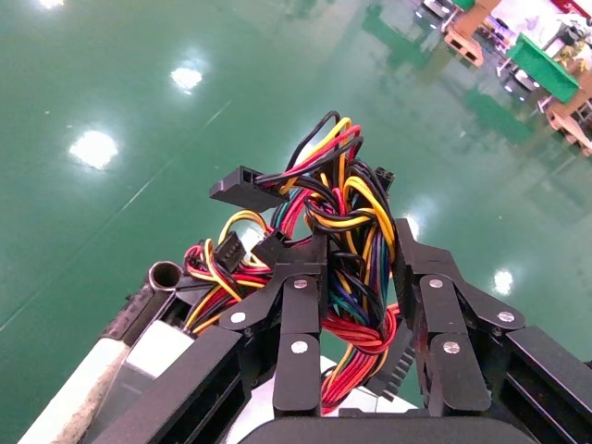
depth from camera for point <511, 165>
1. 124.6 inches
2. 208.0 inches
1
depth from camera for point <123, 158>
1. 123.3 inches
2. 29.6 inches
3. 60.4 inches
3
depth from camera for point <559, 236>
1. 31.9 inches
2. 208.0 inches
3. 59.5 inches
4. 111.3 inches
4
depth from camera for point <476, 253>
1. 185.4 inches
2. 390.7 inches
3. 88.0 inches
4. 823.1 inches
3
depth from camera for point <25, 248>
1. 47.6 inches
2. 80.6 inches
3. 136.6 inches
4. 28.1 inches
1
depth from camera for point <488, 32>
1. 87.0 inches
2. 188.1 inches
2
